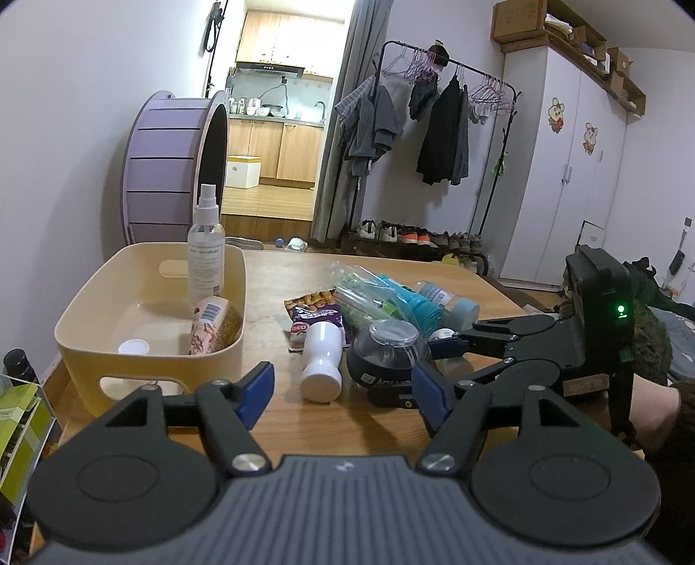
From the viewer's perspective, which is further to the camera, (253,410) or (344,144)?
(344,144)

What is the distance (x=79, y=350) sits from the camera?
13.8cm

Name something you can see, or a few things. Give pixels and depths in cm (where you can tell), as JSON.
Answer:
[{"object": "snack pack", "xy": [213, 322], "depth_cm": 25.0}, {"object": "purple snack packet", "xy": [313, 310], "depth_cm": 32.7}, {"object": "spray bottle", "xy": [206, 247], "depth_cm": 27.9}, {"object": "white cap", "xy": [134, 348]}, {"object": "cream bin", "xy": [143, 322], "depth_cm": 28.5}, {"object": "purple wheel", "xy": [174, 165], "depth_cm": 88.9}]

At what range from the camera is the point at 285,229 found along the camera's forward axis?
217.2 cm

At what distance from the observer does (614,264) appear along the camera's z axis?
0.132 m

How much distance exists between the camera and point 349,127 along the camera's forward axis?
169.7cm

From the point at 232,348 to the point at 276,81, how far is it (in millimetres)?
4097

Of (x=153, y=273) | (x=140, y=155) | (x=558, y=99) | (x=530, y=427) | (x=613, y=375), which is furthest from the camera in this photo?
(x=558, y=99)

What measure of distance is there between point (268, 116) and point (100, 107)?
106.56 inches

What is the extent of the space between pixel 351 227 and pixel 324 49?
8.363 ft

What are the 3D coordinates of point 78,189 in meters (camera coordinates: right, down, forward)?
(-0.838, -0.323, 0.726)

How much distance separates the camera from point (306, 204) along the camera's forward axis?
264.6cm

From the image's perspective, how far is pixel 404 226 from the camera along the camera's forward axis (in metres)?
2.125

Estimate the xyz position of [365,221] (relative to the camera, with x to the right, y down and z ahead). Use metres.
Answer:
(0.134, -0.448, 2.035)

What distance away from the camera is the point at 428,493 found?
0.052 m

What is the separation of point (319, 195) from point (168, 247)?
6.035 ft

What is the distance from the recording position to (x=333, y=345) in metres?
0.267

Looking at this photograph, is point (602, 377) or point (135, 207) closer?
point (602, 377)
